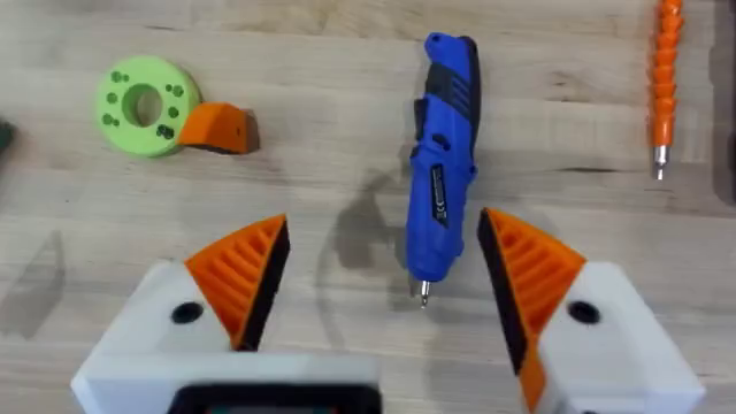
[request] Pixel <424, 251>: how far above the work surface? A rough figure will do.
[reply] Roughly 4cm
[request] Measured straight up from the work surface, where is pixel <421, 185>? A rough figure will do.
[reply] Roughly 4cm
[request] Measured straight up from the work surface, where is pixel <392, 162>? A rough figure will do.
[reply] Roughly 0cm
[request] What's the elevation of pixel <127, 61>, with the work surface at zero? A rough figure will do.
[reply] Roughly 2cm
